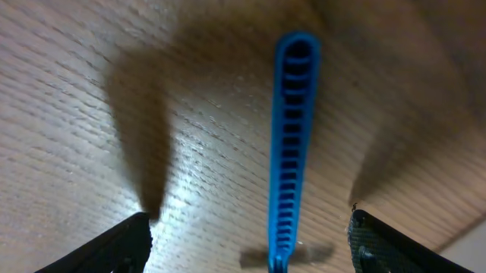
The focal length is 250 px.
sideways move needed to align with the long blue ridged comb near x=298, y=58 (inches)? Tell me briefly.
Answer: Should be 0.6 inches right.
